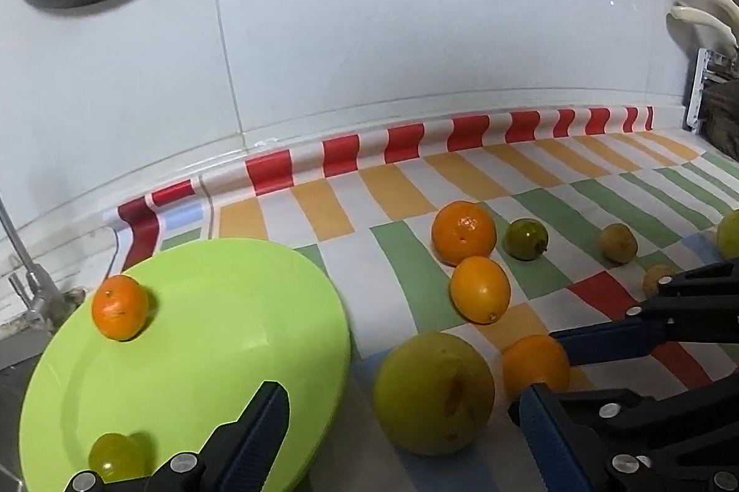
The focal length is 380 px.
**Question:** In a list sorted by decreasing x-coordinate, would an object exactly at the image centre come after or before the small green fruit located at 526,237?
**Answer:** After.

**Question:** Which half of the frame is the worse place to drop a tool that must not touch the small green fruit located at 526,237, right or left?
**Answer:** Right.

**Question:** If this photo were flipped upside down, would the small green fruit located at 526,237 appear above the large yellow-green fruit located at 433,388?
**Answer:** No.

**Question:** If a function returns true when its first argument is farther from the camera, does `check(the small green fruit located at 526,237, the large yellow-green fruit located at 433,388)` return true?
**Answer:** Yes.

